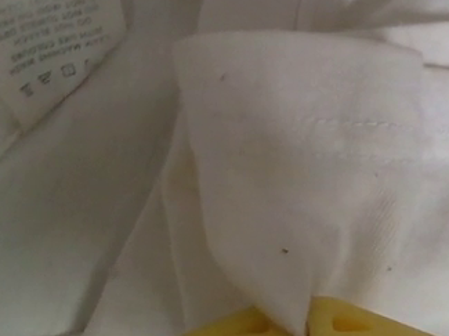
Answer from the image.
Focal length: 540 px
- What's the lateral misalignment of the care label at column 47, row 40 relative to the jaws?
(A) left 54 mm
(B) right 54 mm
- A
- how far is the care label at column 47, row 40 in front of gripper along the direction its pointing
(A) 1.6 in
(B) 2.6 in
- A
